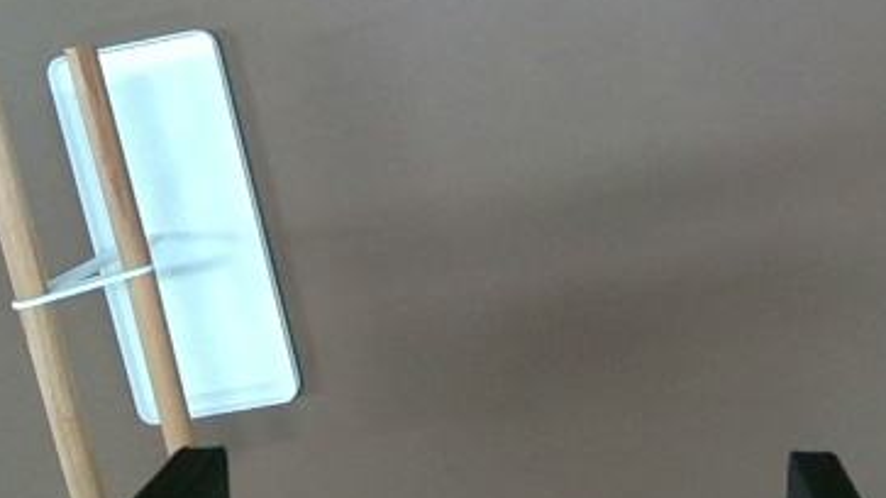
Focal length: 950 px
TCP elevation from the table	16.4 inches
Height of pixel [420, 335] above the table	0.0 inches
